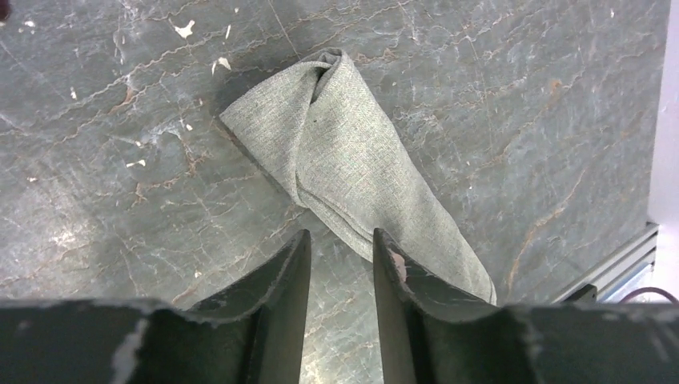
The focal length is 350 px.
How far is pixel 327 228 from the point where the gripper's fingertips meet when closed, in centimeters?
10.7

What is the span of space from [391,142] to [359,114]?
3.4 centimetres

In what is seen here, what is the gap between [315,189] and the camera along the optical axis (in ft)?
0.710

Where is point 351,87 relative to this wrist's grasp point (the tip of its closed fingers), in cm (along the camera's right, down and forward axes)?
(0.6, -7.9, 4.7)

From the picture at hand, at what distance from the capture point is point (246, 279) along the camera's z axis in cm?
9.2

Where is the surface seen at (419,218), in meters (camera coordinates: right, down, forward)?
(0.059, 0.020, 0.275)

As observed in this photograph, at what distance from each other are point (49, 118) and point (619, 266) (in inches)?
27.39

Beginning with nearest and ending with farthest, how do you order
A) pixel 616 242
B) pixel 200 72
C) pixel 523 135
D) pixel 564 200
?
1. pixel 200 72
2. pixel 523 135
3. pixel 564 200
4. pixel 616 242

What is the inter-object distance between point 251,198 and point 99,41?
11.2 cm

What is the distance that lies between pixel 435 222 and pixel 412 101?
0.331 ft

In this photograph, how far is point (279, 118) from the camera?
0.612 ft

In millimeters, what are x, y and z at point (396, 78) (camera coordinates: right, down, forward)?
(39, -86, 260)

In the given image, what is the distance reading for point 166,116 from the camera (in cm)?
18.9

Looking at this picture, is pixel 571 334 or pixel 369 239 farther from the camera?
pixel 369 239

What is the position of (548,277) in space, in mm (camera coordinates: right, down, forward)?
(255, 105, 431)

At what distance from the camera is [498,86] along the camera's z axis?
31.7 centimetres

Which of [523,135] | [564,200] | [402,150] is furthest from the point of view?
[564,200]

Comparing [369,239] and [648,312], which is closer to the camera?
[648,312]

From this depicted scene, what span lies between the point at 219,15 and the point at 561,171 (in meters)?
0.388

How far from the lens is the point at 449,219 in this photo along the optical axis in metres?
0.305

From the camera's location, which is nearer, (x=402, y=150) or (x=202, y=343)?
(x=202, y=343)

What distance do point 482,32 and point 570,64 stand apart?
14.4 cm

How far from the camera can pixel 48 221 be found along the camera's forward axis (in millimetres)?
172

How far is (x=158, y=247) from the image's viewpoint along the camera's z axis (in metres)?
0.200

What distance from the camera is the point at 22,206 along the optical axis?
0.546ft

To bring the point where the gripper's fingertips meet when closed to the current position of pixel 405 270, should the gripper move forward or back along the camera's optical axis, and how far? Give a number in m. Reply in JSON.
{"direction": "back", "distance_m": 0.053}

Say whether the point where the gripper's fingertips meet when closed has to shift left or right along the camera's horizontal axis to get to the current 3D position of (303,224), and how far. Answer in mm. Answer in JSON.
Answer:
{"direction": "left", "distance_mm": 27}
